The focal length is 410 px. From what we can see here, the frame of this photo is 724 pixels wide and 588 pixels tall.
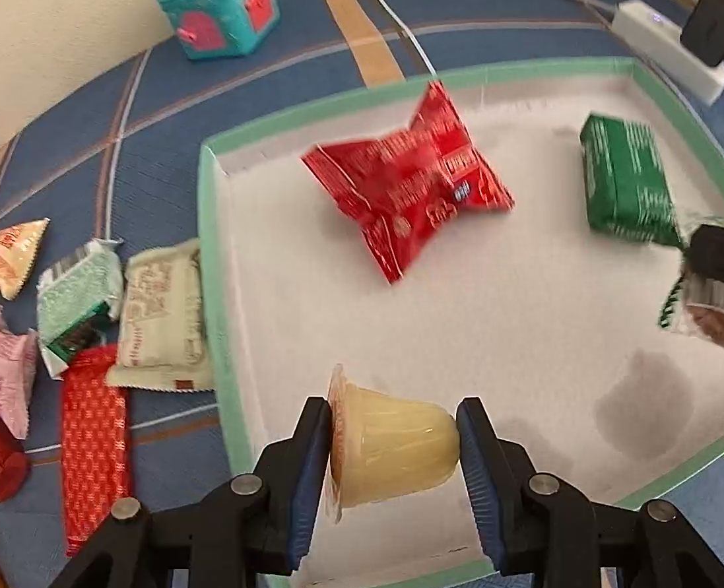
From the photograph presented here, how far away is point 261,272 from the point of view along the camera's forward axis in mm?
198

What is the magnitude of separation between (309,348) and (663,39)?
1.191 ft

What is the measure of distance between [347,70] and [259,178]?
0.102m

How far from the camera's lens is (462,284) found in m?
0.182

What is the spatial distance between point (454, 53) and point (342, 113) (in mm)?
108

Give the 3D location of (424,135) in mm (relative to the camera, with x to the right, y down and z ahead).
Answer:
(25, -65, 155)

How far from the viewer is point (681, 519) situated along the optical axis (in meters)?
0.053

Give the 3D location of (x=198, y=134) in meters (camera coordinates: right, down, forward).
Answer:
(-0.113, -0.109, 0.247)

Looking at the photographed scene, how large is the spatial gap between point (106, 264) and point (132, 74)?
0.243 meters

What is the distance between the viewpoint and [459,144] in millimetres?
164

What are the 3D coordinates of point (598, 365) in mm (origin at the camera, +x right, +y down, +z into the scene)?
(106, 32, 159)

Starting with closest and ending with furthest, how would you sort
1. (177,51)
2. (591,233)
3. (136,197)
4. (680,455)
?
1. (680,455)
2. (591,233)
3. (136,197)
4. (177,51)

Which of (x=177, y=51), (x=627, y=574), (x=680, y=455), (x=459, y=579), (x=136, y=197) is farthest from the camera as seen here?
(x=177, y=51)

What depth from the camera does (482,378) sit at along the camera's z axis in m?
0.165

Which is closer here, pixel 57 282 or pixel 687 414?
pixel 687 414

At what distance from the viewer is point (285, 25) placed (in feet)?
0.972

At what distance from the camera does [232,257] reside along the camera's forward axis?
0.203m

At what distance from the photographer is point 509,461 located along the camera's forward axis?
8.3 cm

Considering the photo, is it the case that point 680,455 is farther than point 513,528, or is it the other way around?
point 680,455

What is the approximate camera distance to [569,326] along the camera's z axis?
16.7 cm

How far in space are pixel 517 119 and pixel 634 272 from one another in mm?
115

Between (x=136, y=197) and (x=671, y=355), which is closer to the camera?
(x=671, y=355)

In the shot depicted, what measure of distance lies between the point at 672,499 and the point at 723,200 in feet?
0.580
